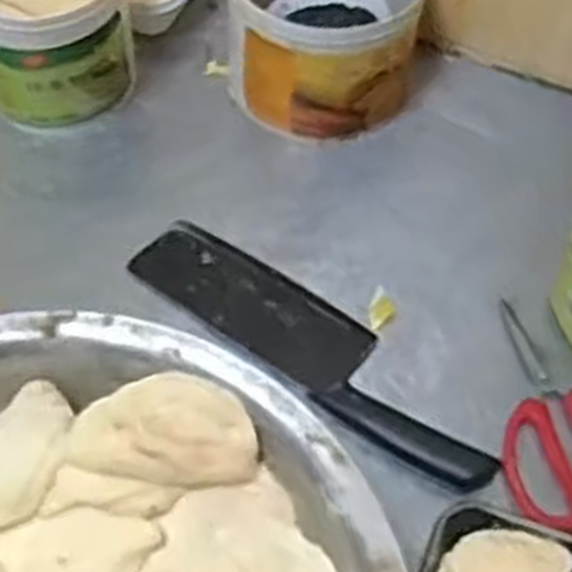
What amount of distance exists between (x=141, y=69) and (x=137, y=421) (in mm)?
397

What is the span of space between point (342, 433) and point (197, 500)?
133 mm

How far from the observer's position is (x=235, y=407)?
0.569 metres

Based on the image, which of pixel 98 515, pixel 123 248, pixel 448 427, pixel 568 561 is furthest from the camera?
pixel 123 248

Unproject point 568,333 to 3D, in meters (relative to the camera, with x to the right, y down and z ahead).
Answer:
(0.192, 0.032, 0.719)

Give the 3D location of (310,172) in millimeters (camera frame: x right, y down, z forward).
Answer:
(19, -87, 808)

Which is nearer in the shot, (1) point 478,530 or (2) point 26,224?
(1) point 478,530

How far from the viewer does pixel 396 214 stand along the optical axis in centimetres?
78.4

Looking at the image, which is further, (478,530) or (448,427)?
(448,427)

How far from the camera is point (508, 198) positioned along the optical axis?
0.791 m

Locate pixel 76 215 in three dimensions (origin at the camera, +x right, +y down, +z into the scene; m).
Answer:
(-0.155, -0.052, 0.788)

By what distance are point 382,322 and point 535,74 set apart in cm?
27.6

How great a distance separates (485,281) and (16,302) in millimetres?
327

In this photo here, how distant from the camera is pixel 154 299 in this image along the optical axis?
73.0 cm

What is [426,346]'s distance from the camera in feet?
2.361

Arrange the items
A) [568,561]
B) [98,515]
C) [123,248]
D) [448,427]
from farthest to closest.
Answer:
[123,248] > [448,427] > [568,561] > [98,515]

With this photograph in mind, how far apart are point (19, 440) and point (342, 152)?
0.357 m

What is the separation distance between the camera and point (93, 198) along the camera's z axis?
0.798 metres

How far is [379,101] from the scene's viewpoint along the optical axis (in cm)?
82.1

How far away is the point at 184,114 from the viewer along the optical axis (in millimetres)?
839

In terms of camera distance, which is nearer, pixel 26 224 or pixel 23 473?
pixel 23 473

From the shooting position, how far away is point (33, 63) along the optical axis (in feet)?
2.481

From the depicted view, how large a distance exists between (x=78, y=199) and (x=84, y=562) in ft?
1.063
